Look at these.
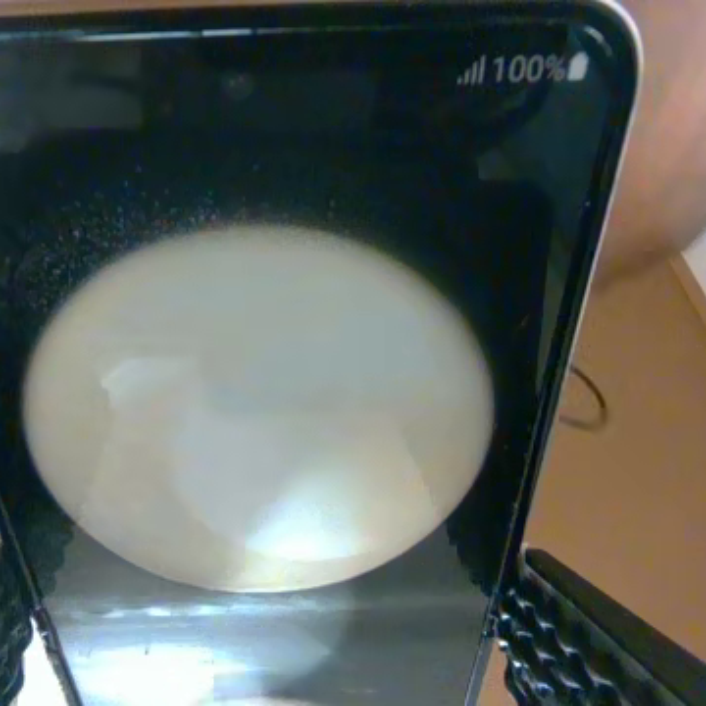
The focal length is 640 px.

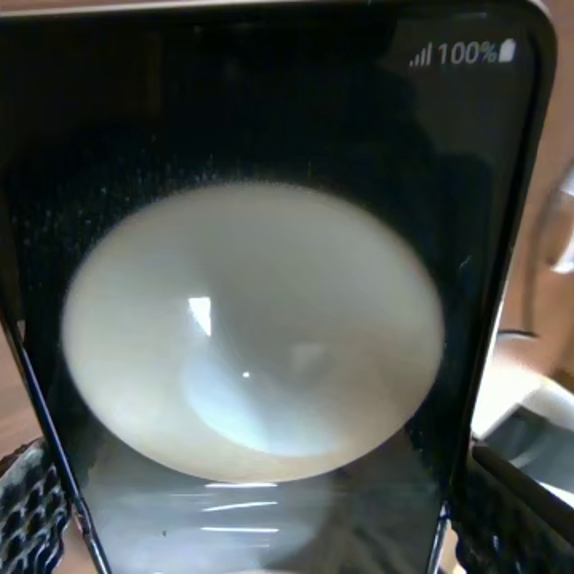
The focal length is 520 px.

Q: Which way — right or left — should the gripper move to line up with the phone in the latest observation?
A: left
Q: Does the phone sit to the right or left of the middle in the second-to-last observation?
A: left
